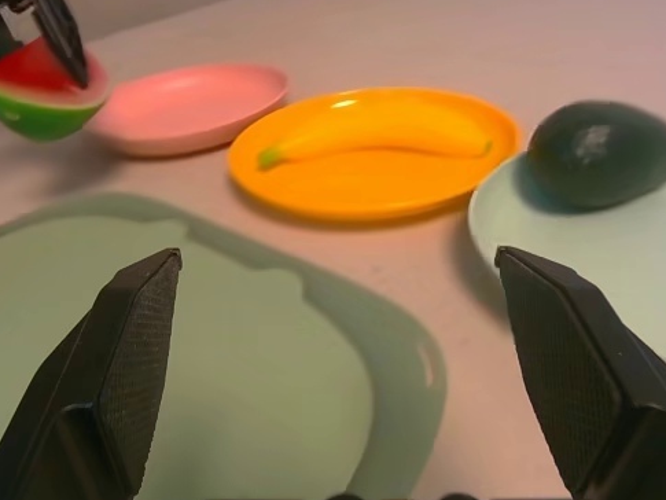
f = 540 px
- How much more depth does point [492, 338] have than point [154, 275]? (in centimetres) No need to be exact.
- 11 cm
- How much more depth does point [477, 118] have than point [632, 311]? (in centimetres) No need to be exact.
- 13 cm
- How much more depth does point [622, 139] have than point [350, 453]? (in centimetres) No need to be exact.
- 8 cm
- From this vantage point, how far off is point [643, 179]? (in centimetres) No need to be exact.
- 26 cm
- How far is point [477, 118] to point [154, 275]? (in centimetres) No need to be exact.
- 29 cm
